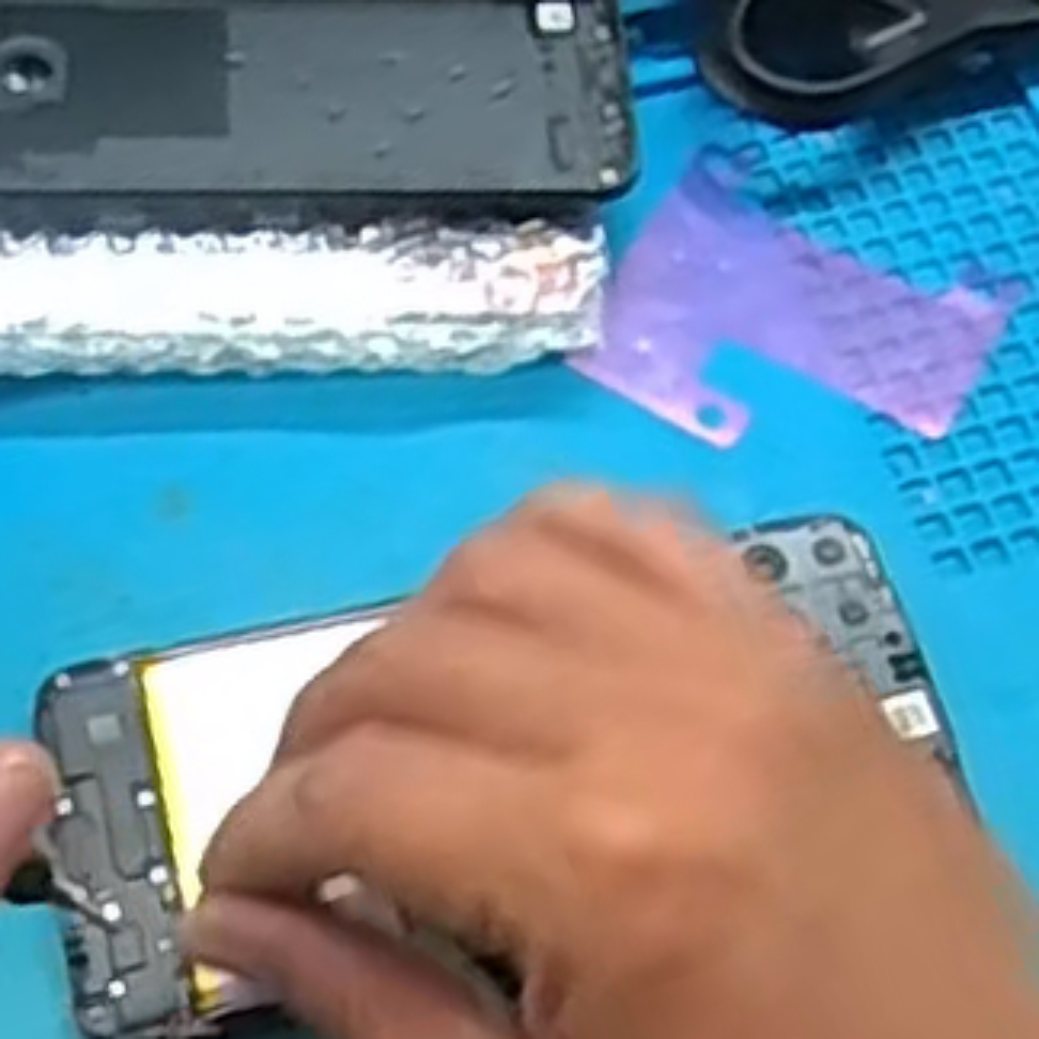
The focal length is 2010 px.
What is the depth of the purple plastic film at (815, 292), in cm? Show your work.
Edge pixels: (618, 260), (962, 413)
Actual span: about 7.8 cm
Span in pixels = sqrt((962 - 618)^2 + (413 - 260)^2) = 376 px
Distance from the camera = focal length * actual span / span in pixels = 2010 * 7.8 / 376 = 41.7 cm
